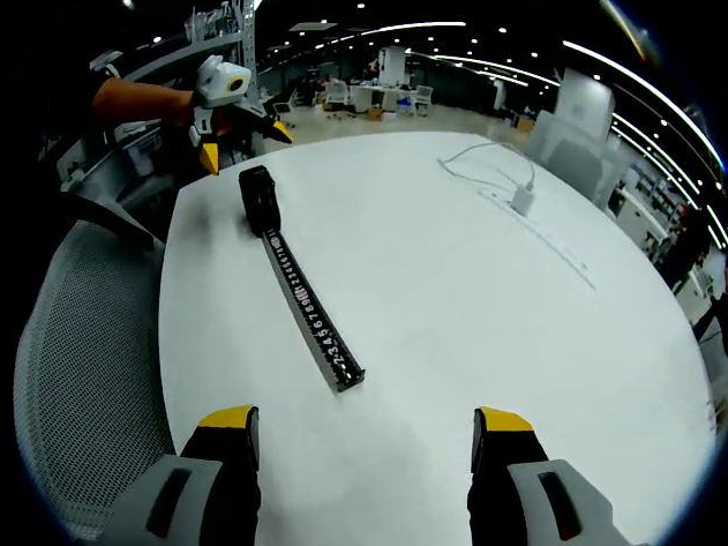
Looking at pixel [412, 416] and the blade located at [308, 313], the one further back is the blade located at [308, 313].
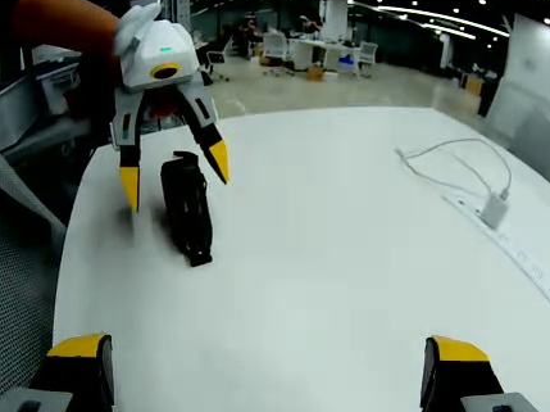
Looking at the tape measure located at [186, 206] and pixel [225, 344], the one further back is the tape measure located at [186, 206].
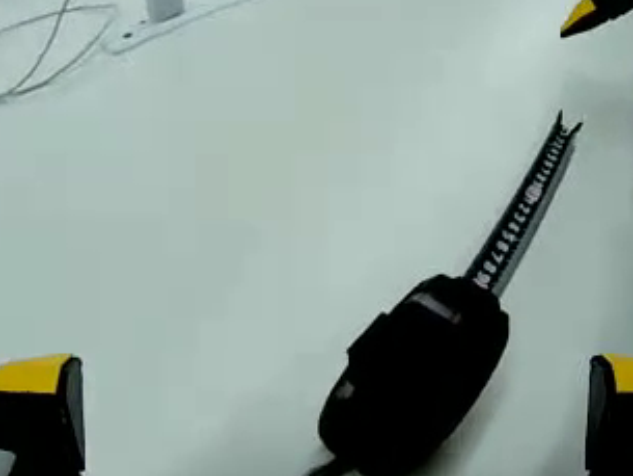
Looking at pixel [492, 206] and the case located at [422, 373], the one further back is pixel [492, 206].
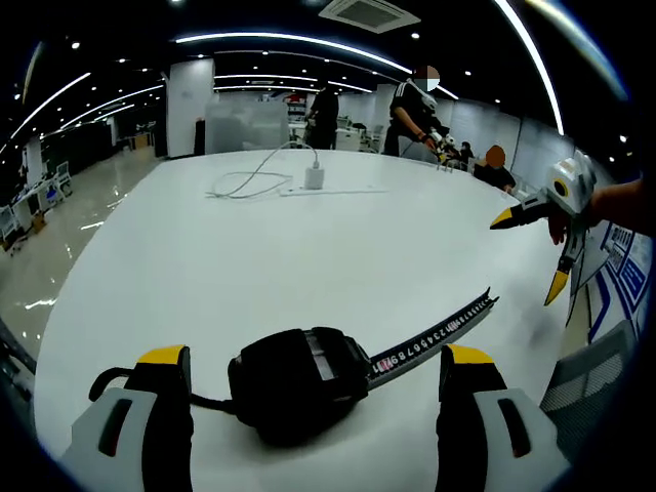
Looking at pixel [402, 299] and pixel [479, 113], the one further back is pixel [479, 113].
